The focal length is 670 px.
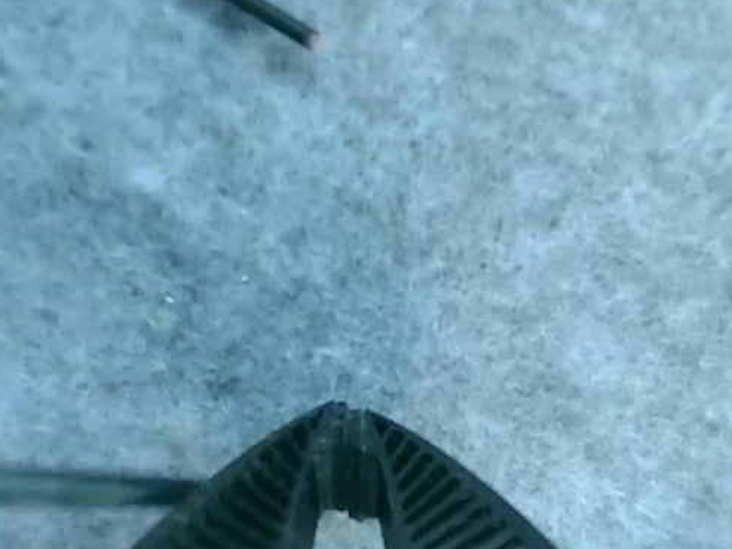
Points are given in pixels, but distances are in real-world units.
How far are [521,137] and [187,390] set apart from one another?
7.8 centimetres

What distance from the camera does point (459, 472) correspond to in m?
0.102

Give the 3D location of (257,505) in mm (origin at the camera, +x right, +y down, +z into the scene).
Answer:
(-16, 34, 97)

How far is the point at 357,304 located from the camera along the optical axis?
125 mm

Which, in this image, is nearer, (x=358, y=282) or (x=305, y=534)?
(x=305, y=534)

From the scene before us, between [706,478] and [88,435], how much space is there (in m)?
0.120

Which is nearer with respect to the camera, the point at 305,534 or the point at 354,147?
the point at 305,534

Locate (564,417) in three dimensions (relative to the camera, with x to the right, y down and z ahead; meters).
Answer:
(0.039, 0.028, 0.127)

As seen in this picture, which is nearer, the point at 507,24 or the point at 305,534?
the point at 305,534

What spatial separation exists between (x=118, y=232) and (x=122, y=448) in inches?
1.59

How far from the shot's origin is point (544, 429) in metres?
0.127

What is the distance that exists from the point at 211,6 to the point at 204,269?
0.152ft

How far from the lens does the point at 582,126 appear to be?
0.400ft

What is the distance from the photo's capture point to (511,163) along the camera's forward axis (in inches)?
4.82

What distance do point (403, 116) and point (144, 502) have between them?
0.087 metres

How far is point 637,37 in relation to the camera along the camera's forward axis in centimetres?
12.1

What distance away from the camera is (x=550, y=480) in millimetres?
128

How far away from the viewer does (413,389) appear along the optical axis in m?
0.126

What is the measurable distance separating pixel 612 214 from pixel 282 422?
7.3cm

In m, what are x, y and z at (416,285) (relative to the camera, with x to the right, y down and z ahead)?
(0.009, 0.002, 0.124)

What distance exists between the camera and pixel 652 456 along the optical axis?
0.128 meters
